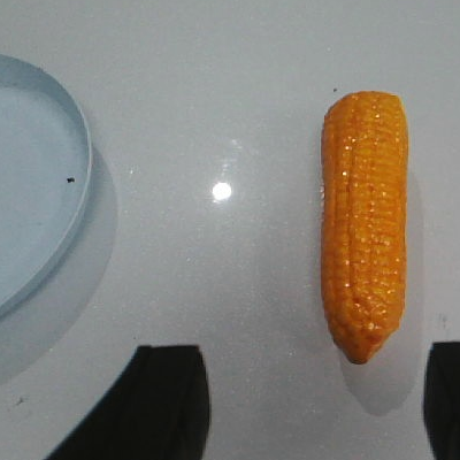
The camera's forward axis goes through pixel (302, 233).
[request] I need the 3D location of the corn in the camera's coordinate frame (x right, y down, z forward). What is it in meters?
[reply] (0.030, -0.051, 0.269)
